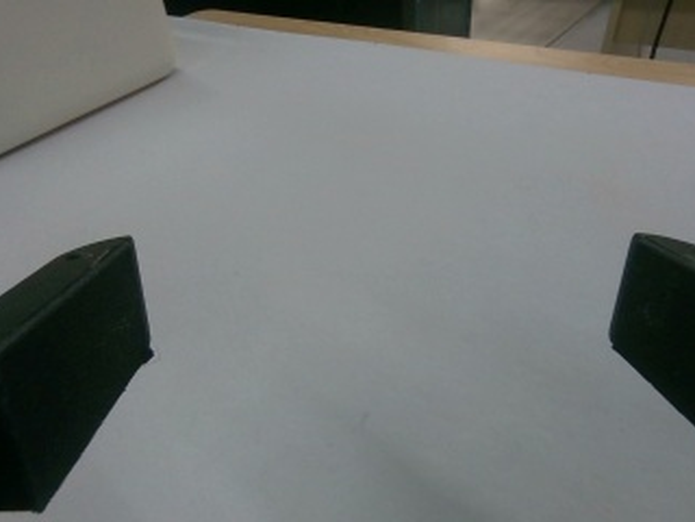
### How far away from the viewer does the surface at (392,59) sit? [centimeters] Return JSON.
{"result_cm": 43.7}

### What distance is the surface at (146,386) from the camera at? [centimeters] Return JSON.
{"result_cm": 19.0}

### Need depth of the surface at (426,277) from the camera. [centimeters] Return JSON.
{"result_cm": 21.9}

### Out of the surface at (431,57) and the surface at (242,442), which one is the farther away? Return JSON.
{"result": "surface at (431,57)"}

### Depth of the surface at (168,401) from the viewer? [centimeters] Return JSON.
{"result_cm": 18.3}

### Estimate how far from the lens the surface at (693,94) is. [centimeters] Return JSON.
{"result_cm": 32.8}

